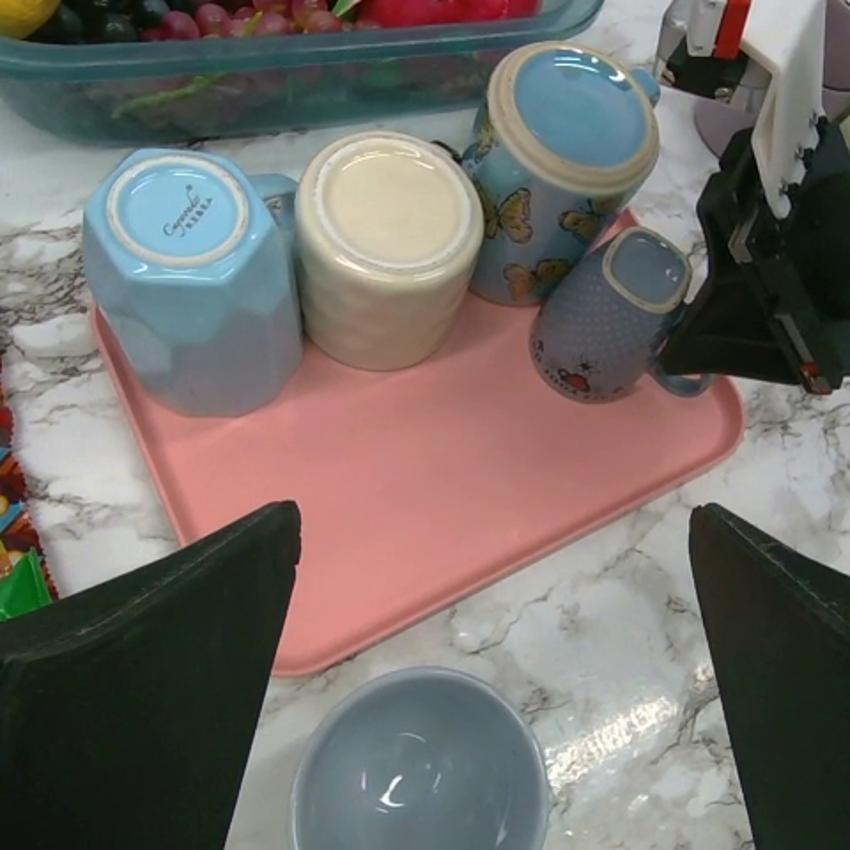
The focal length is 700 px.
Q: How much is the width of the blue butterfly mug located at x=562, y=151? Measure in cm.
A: Maybe 7.7 centimetres.
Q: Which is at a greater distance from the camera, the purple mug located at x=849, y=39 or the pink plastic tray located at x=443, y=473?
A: The purple mug is the farther one.
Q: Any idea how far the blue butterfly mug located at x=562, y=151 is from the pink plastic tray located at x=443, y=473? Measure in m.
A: I get 0.166 metres.
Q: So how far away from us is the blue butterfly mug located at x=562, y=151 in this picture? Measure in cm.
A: It's 30.0 centimetres away.
